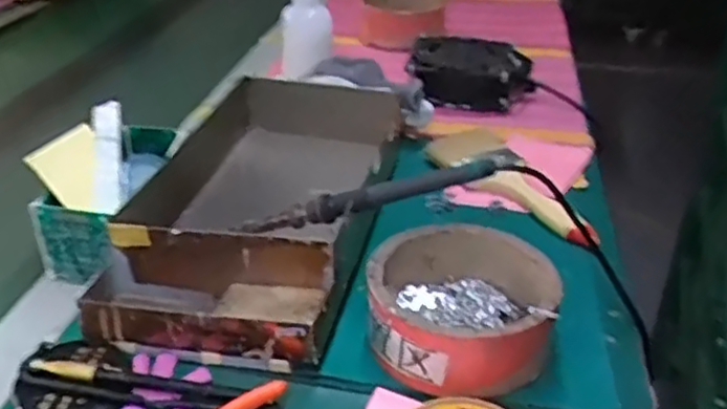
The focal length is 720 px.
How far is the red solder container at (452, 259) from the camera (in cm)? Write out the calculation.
Edge pixels: (367, 295), (564, 295)
Actual size across the view ≈ 13.2 cm
Apparent size = 564 − 367 = 197 px
Distance = focal length × actual size / apparent size = 720 × 13.2 / 197 = 48.2 cm
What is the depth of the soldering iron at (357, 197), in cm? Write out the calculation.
Edge pixels: (241, 232), (509, 155)
Actual size across the view ≈ 19.9 cm
Apparent size = √((509 − 241)² + (232 − 155)²) = 279 px
Distance = focal length × actual size / apparent size = 720 × 19.9 / 279 = 51.4 cm
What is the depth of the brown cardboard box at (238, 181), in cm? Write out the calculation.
Edge pixels: (294, 82), (189, 357)
Actual size across the view ≈ 23.9 cm
Apparent size = √((294 − 189)² + (357 − 82)²) = 294 px
Distance = focal length × actual size / apparent size = 720 × 23.9 / 294 = 58.5 cm
